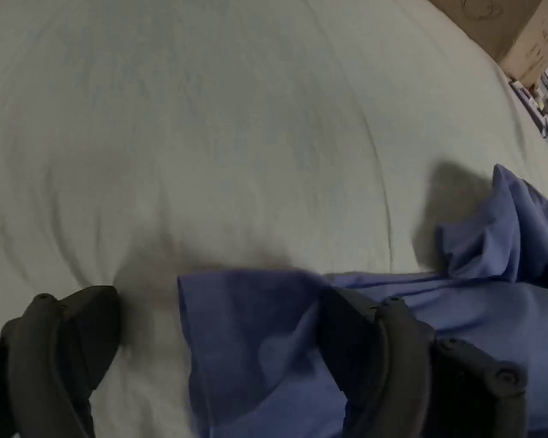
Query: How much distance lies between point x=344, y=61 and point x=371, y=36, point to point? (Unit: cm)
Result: Around 8.1 cm.
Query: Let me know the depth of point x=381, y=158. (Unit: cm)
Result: I'd estimate 13.6 cm.
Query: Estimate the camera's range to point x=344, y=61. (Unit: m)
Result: It's about 0.160 m away.
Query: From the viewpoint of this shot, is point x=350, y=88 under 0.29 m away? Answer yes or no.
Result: Yes
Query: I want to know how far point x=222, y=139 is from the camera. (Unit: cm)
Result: Approximately 11.5 cm.
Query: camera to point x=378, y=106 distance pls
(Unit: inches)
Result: About 6.0 in.
